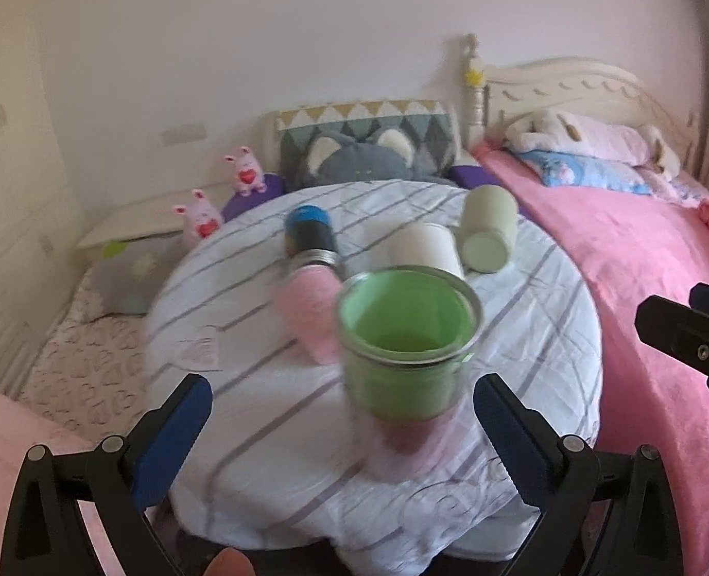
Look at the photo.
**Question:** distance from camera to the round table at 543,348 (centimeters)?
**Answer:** 25.4 cm

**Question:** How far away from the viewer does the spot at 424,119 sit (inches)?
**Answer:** 41.2 in

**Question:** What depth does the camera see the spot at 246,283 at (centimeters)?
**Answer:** 37.0 cm

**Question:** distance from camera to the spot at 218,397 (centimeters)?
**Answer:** 24.7 cm

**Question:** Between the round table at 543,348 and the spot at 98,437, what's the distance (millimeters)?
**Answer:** 1016 mm

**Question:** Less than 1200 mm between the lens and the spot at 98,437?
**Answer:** yep

